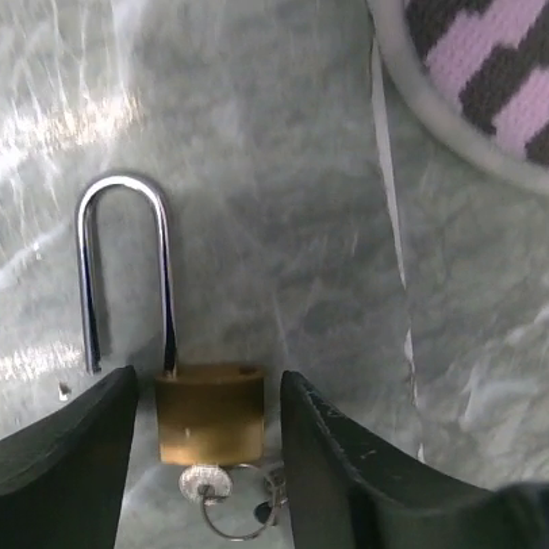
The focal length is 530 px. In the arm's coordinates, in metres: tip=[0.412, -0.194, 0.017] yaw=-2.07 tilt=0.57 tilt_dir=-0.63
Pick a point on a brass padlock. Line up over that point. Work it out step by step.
Brass padlock: pixel (208, 402)
Where the gripper would land: (208, 379)
Error right in the image: about 0.000 m
Error up in the image: about -0.002 m
Image right, in the arm's axes = (cos(yaw), sin(yaw)) = (cos(-2.07), sin(-2.07)) = (-0.479, -0.878)
Image up, in the arm's axes = (-sin(yaw), cos(yaw)) = (0.878, -0.479)
Move = error right * image right + error up * image up = 0.000 * (-0.479, -0.878) + (-0.002) * (0.878, -0.479) = (-0.002, 0.001) m
Goal = tip + move = (0.412, -0.194) + (-0.002, 0.001) = (0.410, -0.193) m
Distance to move = sqrt((-0.002)^2 + 0.001^2) = 0.002 m
Lined up already (within 0.02 m)? 0.002 < 0.02, so yes
